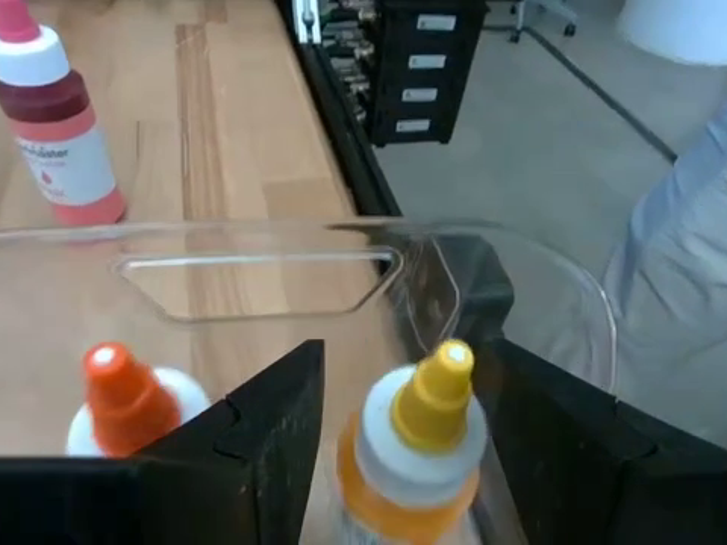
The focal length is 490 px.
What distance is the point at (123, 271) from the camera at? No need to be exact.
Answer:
25 centimetres
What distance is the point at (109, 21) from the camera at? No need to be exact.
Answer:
43 centimetres
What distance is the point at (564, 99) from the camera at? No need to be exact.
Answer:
224 centimetres
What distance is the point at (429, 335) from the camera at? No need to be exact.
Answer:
21 centimetres
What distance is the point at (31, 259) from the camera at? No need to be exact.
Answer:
24 centimetres
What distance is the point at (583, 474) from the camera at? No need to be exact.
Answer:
7 centimetres
